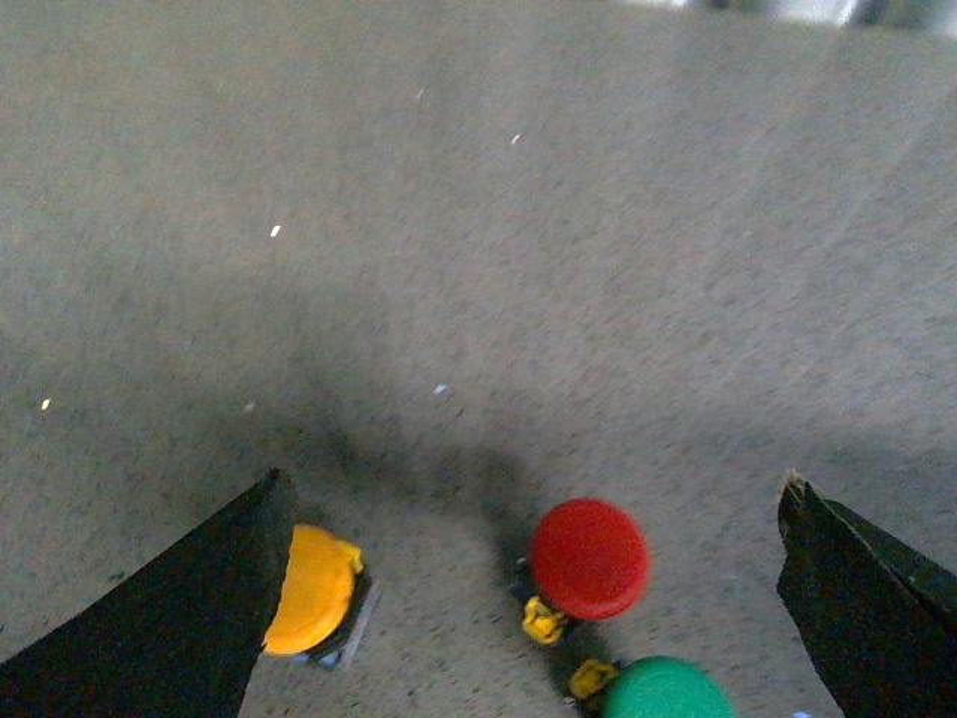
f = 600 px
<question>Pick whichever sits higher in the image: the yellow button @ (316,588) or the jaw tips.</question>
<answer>the jaw tips</answer>
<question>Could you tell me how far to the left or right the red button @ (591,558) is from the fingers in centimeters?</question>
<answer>2.7 centimeters to the right</answer>
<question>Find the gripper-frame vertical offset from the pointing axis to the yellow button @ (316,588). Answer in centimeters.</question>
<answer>8.3 centimeters down</answer>
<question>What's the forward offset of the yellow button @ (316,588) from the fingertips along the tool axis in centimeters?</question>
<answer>4.9 centimeters</answer>
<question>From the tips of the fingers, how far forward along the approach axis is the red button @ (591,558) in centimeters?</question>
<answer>5.7 centimeters</answer>
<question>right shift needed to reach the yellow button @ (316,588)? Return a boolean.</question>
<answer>false</answer>
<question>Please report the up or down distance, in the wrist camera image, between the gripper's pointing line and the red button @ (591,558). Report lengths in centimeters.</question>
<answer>7.9 centimeters down</answer>
